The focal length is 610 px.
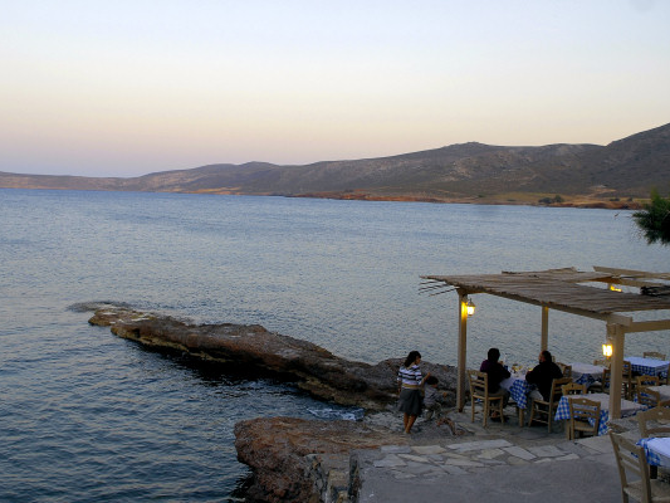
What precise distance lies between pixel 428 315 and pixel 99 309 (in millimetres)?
13983

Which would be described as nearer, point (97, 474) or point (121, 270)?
point (97, 474)

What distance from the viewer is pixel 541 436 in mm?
10644

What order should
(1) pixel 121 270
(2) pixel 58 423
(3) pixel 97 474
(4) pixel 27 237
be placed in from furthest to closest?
(4) pixel 27 237 → (1) pixel 121 270 → (2) pixel 58 423 → (3) pixel 97 474

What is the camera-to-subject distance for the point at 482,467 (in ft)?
24.8

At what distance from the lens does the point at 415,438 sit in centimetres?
1090

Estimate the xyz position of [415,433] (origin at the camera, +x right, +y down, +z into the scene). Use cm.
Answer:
(151, 342, 1141)

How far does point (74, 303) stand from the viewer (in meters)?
26.9

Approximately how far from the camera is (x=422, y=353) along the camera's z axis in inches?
803

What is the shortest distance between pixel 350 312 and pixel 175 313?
7561 mm

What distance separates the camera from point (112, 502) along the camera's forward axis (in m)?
10.1

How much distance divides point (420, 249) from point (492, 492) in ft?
166

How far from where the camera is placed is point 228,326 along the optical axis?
2058cm

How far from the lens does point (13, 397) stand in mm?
14627

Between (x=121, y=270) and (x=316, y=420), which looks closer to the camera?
(x=316, y=420)

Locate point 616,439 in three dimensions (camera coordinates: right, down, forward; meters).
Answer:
(2.72, 1.82, 5.91)

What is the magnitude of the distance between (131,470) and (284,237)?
58135mm

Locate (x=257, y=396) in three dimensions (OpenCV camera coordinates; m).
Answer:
(-2.00, 3.73, 15.51)

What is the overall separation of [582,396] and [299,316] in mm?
16789

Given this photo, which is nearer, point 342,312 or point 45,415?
point 45,415

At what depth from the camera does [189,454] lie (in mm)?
11965

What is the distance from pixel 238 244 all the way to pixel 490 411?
49159 mm

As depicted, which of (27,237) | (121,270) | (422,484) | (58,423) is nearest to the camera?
(422,484)
